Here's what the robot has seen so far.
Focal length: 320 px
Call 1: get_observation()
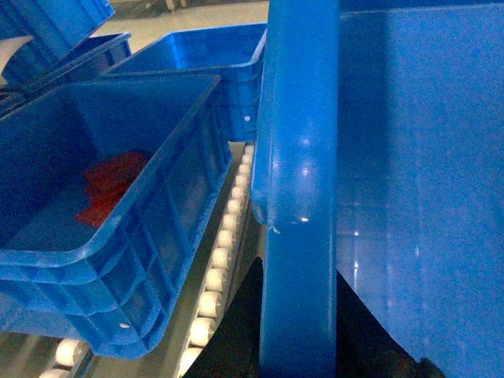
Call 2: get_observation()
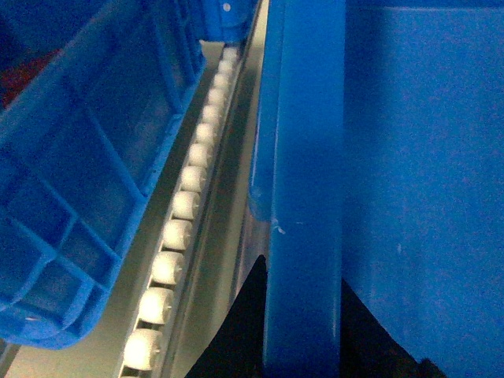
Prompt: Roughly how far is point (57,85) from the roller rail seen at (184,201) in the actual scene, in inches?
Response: 6.7 inches

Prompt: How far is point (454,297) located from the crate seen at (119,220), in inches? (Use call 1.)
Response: 9.8 inches

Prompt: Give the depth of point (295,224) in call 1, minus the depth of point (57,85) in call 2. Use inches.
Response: -5.0 inches

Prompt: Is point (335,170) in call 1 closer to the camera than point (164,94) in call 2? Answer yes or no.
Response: yes

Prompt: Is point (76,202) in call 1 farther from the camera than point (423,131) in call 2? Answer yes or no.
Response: yes

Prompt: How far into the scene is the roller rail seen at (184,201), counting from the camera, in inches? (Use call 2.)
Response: 13.4 inches

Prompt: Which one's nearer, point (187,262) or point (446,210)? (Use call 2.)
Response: point (446,210)

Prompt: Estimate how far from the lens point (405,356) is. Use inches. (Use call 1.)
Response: 2.6 inches

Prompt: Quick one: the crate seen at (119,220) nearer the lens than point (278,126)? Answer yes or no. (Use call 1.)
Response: no

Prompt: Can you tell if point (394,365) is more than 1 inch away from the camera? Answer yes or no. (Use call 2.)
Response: yes

